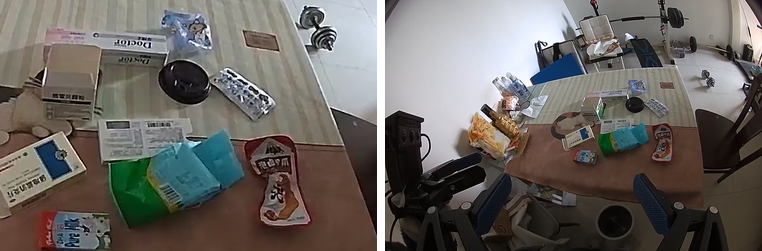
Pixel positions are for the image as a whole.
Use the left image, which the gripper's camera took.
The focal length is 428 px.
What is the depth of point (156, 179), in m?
0.529
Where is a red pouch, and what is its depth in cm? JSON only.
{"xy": [281, 191], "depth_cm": 63.3}
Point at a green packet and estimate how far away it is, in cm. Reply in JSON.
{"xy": [138, 194], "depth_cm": 50.6}
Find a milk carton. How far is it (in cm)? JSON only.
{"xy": [76, 234], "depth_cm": 46.4}
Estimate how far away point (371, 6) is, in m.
2.704
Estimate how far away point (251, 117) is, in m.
0.709
